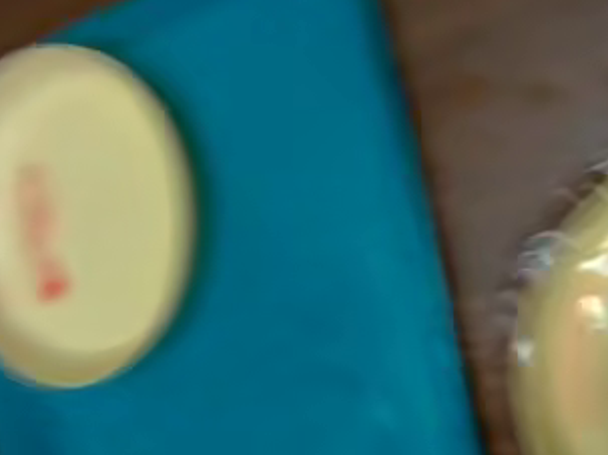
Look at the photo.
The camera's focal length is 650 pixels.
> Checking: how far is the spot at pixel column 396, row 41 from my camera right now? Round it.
30 centimeters
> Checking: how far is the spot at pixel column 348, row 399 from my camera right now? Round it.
31 centimeters
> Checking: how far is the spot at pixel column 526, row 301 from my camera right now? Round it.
27 centimeters
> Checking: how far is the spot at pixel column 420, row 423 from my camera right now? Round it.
29 centimeters
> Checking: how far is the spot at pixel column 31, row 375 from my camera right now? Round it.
41 centimeters
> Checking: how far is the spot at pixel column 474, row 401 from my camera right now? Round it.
28 centimeters
